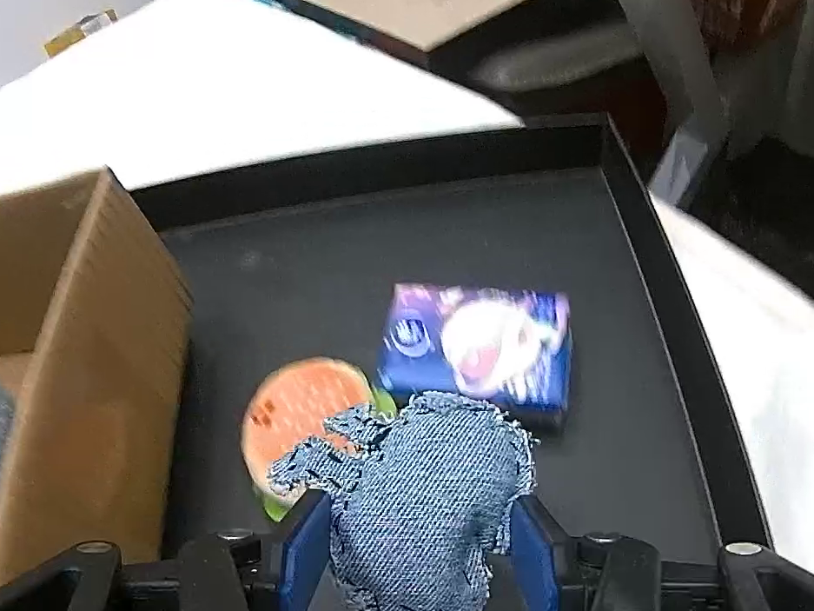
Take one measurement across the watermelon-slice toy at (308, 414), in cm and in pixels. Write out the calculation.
True size ≈ 5.4 cm
Opposite edges: (249, 470), (358, 369)
Size in the image = √((358 − 249)² + (470 − 369)²) = 149 px
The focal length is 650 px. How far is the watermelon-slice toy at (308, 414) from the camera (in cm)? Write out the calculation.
Depth = focal length × true size / size in the image = 650 × 5.4 / 149 = 23.6 cm
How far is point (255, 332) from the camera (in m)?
0.28
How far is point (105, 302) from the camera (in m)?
0.20
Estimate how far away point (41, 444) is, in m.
0.15
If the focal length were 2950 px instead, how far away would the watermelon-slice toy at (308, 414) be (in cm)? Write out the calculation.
Depth = focal length × true size / size in the image = 2950 × 5.4 / 149 = 106.9 cm
